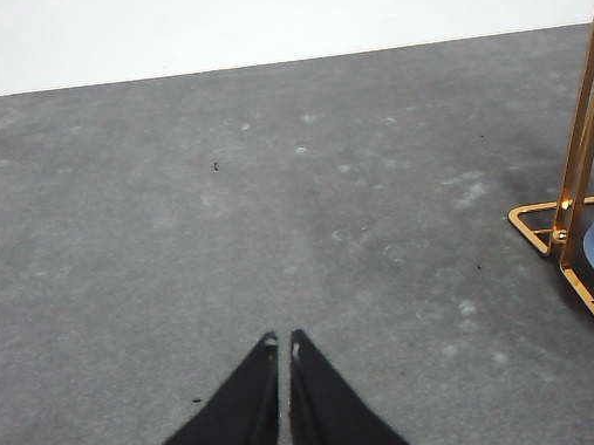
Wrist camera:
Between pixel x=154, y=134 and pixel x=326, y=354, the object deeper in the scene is pixel x=154, y=134.
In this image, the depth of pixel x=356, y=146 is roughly 473 mm.
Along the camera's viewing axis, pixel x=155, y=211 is 406 mm out.
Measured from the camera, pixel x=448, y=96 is 551 mm away.
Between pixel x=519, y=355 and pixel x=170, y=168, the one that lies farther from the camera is pixel x=170, y=168.
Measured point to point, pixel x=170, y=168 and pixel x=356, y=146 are 166 mm apart.
